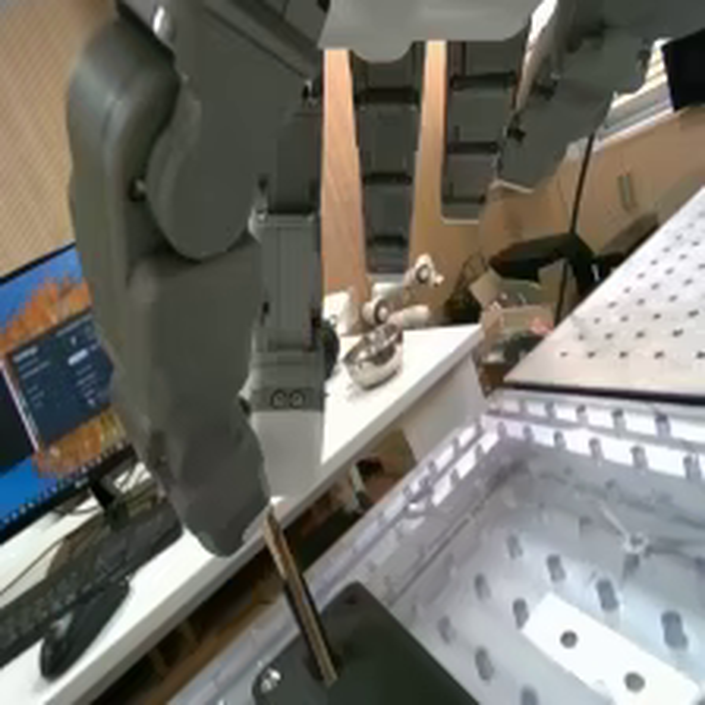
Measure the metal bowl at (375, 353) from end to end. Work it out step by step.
Actual size ≈ 8.9 cm
Edge pixels: (361, 339), (395, 373)
Size in pixels = sqrt((395 - 361)^2 + (373 - 339)^2) = 48 px
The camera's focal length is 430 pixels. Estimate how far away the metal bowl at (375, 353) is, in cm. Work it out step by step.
Distance from the camera = focal length * actual size / size in pixels = 430 * 8.9 / 48 = 79.7 cm
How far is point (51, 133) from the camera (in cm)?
227.5
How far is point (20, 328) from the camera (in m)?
0.785
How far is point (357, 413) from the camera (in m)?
0.688
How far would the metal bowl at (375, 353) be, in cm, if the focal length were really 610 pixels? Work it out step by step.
Distance from the camera = focal length * actual size / size in pixels = 610 * 8.9 / 48 = 113.1 cm
